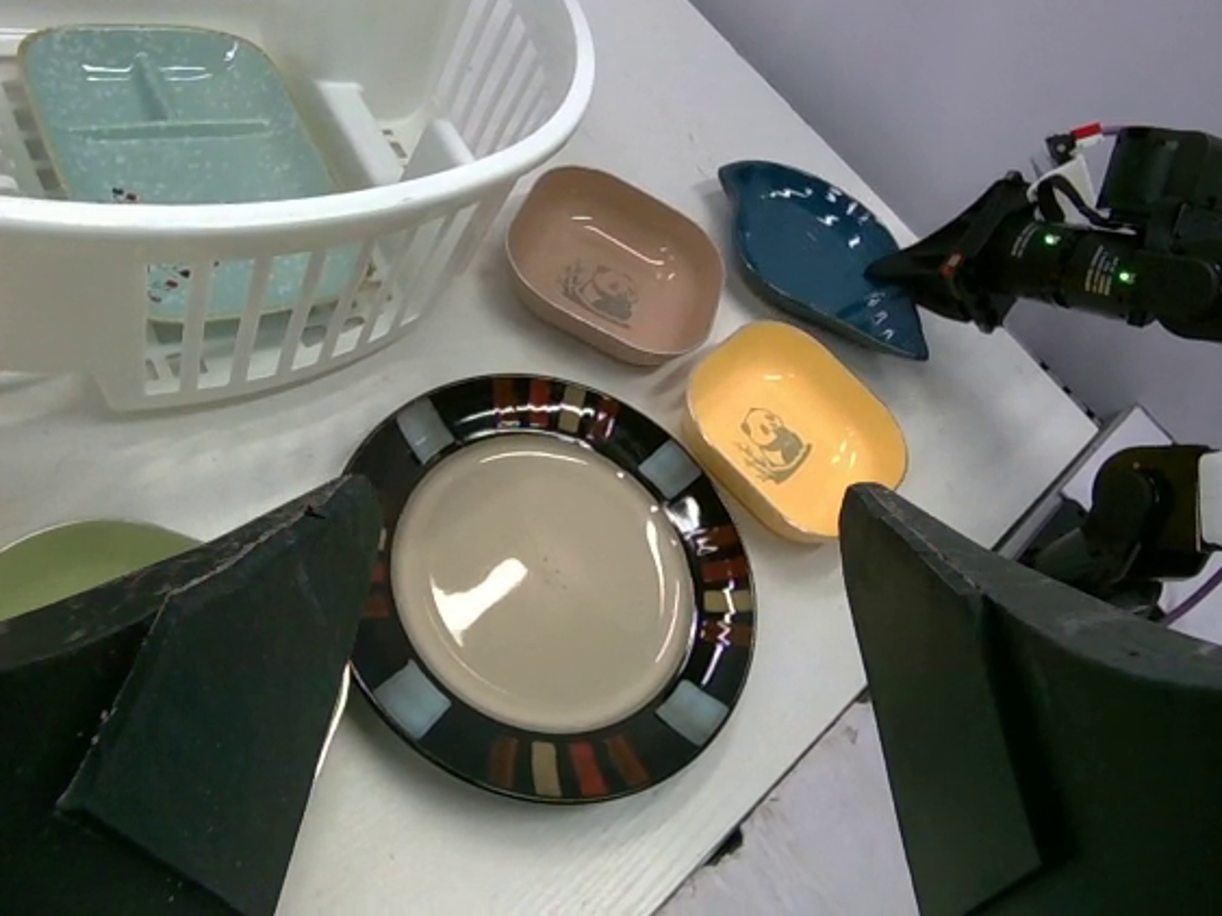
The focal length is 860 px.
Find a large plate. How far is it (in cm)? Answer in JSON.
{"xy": [532, 758], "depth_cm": 36.8}
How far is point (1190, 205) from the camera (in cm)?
50.1
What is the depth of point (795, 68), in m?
0.888
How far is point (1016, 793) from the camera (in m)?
0.081
